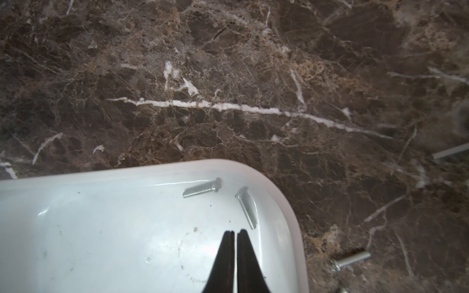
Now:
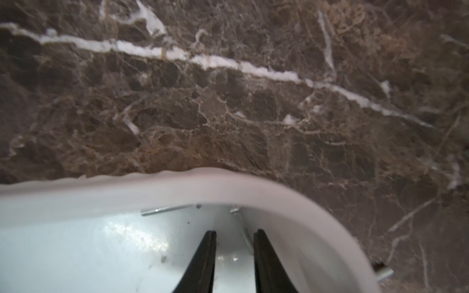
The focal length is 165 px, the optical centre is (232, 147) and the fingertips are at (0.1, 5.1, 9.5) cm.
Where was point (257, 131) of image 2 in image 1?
[253, 146]
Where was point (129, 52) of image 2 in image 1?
[178, 105]
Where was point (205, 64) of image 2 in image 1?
[220, 108]
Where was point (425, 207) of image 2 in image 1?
[396, 203]
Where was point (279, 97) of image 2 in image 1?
[267, 124]
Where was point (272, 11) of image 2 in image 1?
[260, 73]
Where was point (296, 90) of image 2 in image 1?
[279, 119]
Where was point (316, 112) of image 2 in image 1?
[294, 132]
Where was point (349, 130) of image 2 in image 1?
[320, 143]
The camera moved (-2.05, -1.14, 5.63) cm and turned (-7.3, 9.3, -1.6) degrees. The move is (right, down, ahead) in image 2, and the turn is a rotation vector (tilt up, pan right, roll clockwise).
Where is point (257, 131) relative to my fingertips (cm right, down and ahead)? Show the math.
Match in image 1: (253, 146)
Lens distortion: small
Without the rotation = (253, 146) rotated by (7.3, -9.3, 1.6) degrees = (226, 125)
Shift in x = 226 - 257 = -31 px
Pixels from centre = 226 - 232 = -6 px
Depth = (focal length * move right - pixels from centre * move ahead) / shift = (165 * (-2.05) - (-6) * 5.63) / (-31) = (-338.25 - (-33.78)) / (-31) = -304.47 / (-31) = 9.8 cm
Right of the camera = (x - centre x) * depth / focal length = (257 - 232) * 9.8 / 165 = 1.5 cm
Down from the camera = (y - centre y) * depth / focal length = (131 - 147) * 9.8 / 165 = -1.0 cm
From the fingertips = (right, down, depth) - fingertips = (1.5, -1.0, 9.8) - (0.1, 5.1, 9.5) = (1.4, -6.1, 0.3) cm
Between the fingers? no
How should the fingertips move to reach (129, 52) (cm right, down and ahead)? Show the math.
Match in image 1: (178, 105)
Lens distortion: small
Without the rotation = (178, 105) rotated by (7.3, -9.3, 1.6) degrees = (145, 76)
Shift in y = 76 - 52 = 24 px
Pixels from centre = 76 - 147 = -71 px
Depth = (focal length * move down - pixels from centre * move ahead) / shift = (165 * (-1.14) - (-71) * 5.63) / 24 = (-188.1 - (-399.73)) / 24 = 211.63 / 24 = 8.8 cm
Right of the camera ≈ -5.5 cm
Down from the camera ≈ -4.7 cm
From the fingertips = (right, down, depth) - fingertips = (-5.5, -4.7, 8.8) - (0.1, 5.1, 9.5) = (-5.6, -9.8, -0.7) cm
Between the fingers? no
